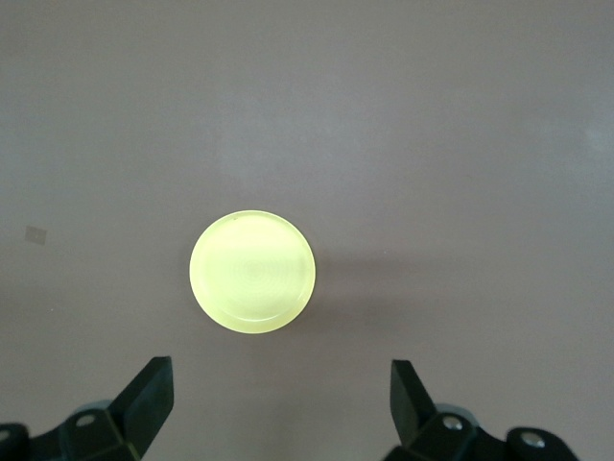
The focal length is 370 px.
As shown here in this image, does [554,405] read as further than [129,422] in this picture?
Yes

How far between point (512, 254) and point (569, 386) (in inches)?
9.23

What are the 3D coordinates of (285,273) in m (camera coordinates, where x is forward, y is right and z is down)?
(0.562, -0.036, 0.062)

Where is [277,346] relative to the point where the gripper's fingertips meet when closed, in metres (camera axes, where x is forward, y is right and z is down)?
(0.414, -0.039, 0.118)

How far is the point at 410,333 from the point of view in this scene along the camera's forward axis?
57.7 centimetres

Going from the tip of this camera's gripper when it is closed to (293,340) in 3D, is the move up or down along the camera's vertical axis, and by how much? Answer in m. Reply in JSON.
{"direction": "down", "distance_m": 0.109}

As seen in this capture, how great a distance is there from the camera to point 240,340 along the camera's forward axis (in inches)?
22.68

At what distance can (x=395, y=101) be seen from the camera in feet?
1.79

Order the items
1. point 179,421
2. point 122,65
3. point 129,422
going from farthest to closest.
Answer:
1. point 179,421
2. point 122,65
3. point 129,422

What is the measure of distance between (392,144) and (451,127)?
0.09 meters

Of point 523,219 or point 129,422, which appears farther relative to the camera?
point 523,219

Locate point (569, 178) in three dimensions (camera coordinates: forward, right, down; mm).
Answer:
(559, 395, -82)

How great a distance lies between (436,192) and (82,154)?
533 millimetres

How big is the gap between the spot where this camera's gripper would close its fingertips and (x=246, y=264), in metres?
0.41

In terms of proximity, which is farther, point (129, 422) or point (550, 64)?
point (550, 64)

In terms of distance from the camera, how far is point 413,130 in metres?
0.55

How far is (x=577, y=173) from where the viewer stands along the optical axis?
55.8 centimetres

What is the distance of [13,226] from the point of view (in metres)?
0.55

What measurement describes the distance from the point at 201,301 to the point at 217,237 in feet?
0.32

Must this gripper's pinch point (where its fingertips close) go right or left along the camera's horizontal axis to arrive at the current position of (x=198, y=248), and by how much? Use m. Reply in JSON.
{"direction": "left", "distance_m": 0.154}

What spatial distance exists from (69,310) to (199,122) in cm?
35.1

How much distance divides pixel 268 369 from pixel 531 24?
25.57 inches

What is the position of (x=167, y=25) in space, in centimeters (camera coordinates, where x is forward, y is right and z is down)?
(53.1, -20.5, -29.8)

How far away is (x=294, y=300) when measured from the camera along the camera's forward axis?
56.4 cm

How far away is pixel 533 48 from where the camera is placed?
540 millimetres

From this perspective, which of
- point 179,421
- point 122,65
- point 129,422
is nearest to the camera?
point 129,422

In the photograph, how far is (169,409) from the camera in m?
0.15
